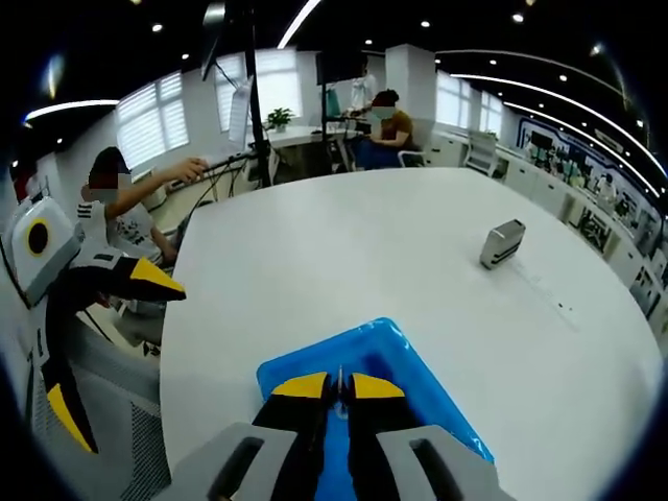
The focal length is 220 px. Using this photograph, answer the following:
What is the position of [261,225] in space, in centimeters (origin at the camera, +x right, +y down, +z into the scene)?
(-15.1, -8.2, 42.0)

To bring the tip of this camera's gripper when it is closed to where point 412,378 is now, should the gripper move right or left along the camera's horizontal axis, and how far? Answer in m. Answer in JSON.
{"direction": "right", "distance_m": 0.059}

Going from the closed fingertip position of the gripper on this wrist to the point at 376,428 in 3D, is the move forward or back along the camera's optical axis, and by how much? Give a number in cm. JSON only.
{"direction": "back", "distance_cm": 6.8}

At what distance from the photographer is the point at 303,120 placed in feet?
11.049

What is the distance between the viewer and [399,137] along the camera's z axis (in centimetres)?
163.1

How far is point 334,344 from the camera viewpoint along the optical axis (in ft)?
0.559

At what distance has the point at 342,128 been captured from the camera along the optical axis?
1.966m

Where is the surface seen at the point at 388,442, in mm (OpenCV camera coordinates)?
(15, 51, 48)

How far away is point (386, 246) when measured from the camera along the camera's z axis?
356 mm

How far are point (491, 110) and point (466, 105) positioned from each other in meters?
1.179

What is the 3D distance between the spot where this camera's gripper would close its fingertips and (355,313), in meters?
0.132

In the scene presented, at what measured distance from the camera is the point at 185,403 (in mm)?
158

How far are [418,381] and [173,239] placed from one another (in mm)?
987

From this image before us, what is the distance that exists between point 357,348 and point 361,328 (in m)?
0.023

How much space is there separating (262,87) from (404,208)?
399.6cm

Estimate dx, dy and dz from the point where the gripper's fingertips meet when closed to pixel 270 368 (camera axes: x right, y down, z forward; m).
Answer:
(-0.055, 0.017, 0.026)

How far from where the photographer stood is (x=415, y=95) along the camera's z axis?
2655 mm

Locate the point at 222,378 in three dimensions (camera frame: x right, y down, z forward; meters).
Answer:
(-0.120, 0.117, 0.188)

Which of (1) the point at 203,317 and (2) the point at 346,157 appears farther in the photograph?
(2) the point at 346,157

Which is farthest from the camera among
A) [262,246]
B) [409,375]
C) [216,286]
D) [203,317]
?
[262,246]

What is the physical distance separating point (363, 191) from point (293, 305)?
390 millimetres

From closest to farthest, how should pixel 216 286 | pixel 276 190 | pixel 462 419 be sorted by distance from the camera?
pixel 462 419 → pixel 216 286 → pixel 276 190

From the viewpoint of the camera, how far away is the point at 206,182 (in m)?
3.336

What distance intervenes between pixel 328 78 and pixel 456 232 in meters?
1.725

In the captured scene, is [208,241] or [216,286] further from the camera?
[208,241]

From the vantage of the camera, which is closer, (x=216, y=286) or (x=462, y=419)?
(x=462, y=419)

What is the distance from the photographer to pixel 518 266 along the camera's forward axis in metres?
0.311
